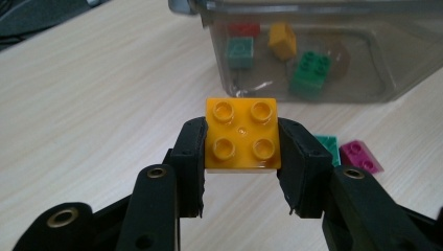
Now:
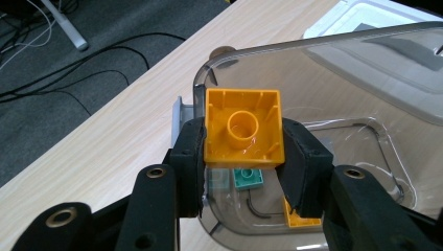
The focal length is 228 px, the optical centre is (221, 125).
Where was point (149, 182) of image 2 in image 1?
on the gripper
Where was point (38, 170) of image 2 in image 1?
[35, 44]
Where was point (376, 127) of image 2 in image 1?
[369, 37]
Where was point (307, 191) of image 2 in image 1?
on the gripper
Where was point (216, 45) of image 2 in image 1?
out of view
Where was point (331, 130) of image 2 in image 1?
[325, 35]
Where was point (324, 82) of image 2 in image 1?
out of view
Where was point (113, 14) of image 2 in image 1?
out of view
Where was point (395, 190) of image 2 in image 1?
[378, 85]
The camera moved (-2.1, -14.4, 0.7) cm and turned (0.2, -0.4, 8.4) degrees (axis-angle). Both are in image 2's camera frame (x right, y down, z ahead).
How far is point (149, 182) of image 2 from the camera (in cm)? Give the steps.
Match in image 1: it moves with the camera, so can't triangulate
Depth by eye ≈ 6.4 cm
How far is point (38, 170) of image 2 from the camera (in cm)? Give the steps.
Match in image 1: (35, 44)
Lens distortion: small
Without the rotation = (35, 44) rotated by (-0.2, 0.4, -8.4) degrees = (28, 73)
Disparity in y = 73 − 170 = -97 px
Pixels from centre = 73 − 125 = -52 px
Depth = (focal length × move down − pixels from centre × move ahead) ÷ disparity = (228 × (-14.4) − (-52) × 0.7) ÷ (-97) = (-3283.2 − (-36.4)) ÷ (-97) = -3246.8 ÷ (-97) = 33.5 cm
